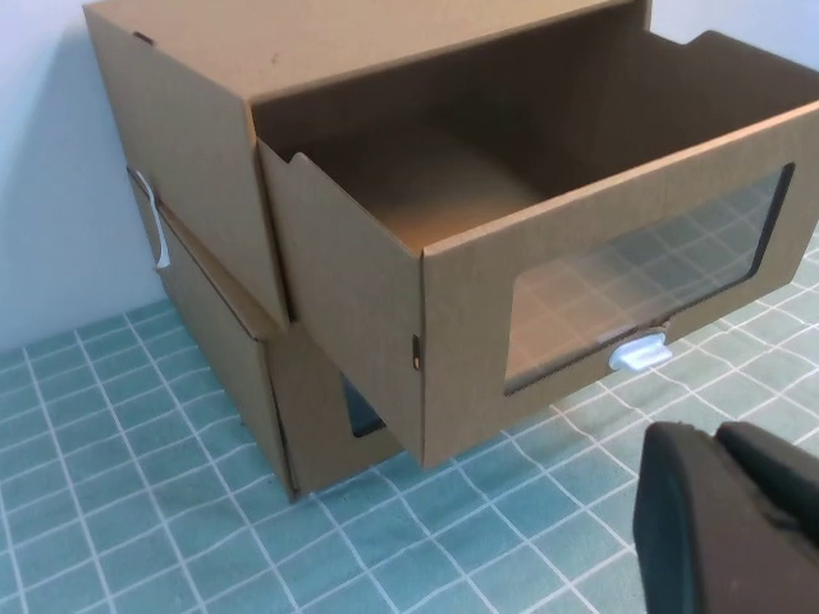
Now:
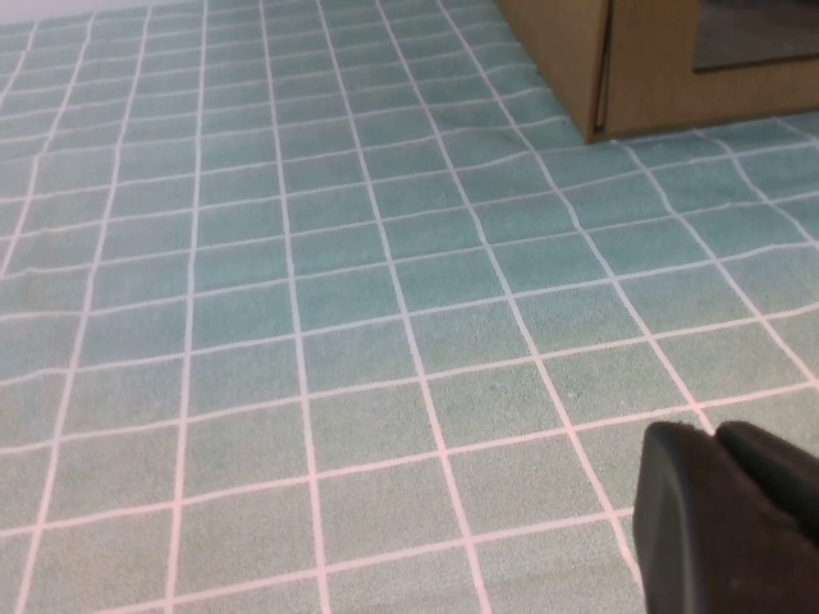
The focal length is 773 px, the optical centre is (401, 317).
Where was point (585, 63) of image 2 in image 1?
[272, 449]
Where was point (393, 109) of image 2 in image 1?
[120, 497]
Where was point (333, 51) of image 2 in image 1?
[53, 432]
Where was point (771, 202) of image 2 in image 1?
[432, 537]
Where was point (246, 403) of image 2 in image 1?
out of view
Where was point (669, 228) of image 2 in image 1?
[363, 588]
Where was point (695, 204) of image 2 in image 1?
[380, 553]
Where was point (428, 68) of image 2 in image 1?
[146, 436]
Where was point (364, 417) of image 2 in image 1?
out of view
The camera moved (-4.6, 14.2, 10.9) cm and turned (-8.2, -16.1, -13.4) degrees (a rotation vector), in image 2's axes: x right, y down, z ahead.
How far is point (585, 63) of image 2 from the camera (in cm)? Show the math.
In image 1: (272, 449)
Lens distortion: small
Without the rotation = (272, 449) rotated by (8.2, 16.1, 13.4) degrees = (476, 329)
Disparity in y = 329 - 63 = 266 px
Pixels from centre = 329 - 317 = 12 px
Depth = (focal length * move down - pixels from centre * move ahead) / disparity = (773 * 14.2 - 12 * 10.9) / 266 = (10976.6 - 130.8) / 266 = 10845.8 / 266 = 40.8 cm
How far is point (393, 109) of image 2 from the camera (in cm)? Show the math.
In image 1: (120, 497)
Lens distortion: small
Without the rotation = (120, 497) rotated by (8.2, 16.1, 13.4) degrees = (331, 336)
Disparity in y = 336 - 109 = 227 px
Pixels from centre = 336 - 317 = 19 px
Depth = (focal length * move down - pixels from centre * move ahead) / disparity = (773 * 14.2 - 19 * 10.9) / 227 = (10976.6 - 207.1) / 227 = 10769.5 / 227 = 47.4 cm
